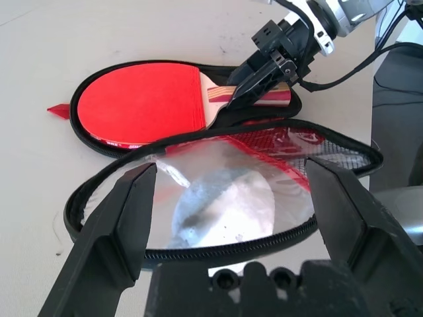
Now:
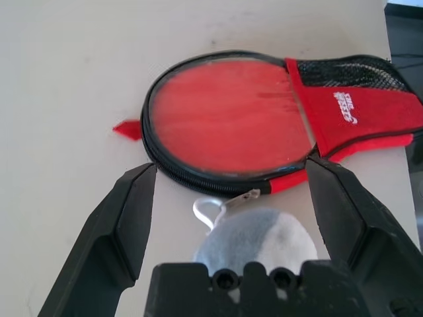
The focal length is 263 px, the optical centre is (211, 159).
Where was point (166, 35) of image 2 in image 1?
[180, 43]
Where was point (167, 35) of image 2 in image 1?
[181, 43]
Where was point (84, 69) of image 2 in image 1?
[105, 61]
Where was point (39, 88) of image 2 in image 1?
[66, 72]
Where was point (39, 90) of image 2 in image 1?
[65, 74]
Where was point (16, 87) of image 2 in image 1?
[46, 70]
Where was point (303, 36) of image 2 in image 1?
hidden
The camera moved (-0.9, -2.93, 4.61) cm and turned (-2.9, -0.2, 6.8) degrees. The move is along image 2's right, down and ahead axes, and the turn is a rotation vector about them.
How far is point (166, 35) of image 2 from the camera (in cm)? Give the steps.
Same point in image 1: (180, 43)
Lens distortion: small
Without the rotation = (180, 43) rotated by (2.9, 0.2, -6.8) degrees = (166, 31)
Disparity in y = 31 - 35 = -4 px, too small to triangulate
Estimated depth ~ 39.3 cm
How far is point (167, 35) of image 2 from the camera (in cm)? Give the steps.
Same point in image 1: (181, 43)
Lens distortion: small
Without the rotation = (181, 43) rotated by (2.9, 0.2, -6.8) degrees = (167, 31)
Disparity in y = 31 - 35 = -4 px, too small to triangulate
Estimated depth ~ 39.3 cm
